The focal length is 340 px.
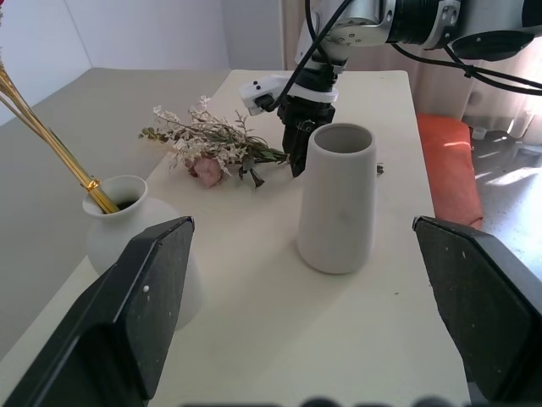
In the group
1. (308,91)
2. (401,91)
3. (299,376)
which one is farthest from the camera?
(401,91)

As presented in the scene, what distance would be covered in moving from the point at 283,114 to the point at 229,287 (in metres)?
0.222

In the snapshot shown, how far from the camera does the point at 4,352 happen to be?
31.3 centimetres

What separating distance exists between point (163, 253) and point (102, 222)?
187 millimetres

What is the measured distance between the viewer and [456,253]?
0.265 ft

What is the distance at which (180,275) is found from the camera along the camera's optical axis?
0.089 m

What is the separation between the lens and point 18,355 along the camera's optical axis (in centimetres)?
30.7

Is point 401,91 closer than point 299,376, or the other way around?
point 299,376

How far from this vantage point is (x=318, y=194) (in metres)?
0.287

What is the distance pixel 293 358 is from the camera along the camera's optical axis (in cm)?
28.1

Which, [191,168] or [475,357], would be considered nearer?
[475,357]

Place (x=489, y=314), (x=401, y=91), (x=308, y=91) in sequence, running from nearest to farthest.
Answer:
(x=489, y=314) < (x=308, y=91) < (x=401, y=91)

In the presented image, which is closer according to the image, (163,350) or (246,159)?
(163,350)

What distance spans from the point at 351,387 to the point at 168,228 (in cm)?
23.7

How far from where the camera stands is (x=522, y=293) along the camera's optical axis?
2.39 inches

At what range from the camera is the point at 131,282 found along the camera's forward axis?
65 millimetres

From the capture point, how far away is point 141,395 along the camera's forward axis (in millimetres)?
67

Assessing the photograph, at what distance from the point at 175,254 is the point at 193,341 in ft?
0.809

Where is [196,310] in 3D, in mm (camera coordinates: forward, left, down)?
(318, 72, 100)

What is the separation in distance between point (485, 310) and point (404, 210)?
34.5cm

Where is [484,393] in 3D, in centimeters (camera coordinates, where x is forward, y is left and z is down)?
(7.0, -4.6, 4.0)

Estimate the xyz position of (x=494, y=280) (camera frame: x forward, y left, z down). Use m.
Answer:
(0.067, -0.045, 0.015)

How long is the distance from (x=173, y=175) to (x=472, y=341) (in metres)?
0.464
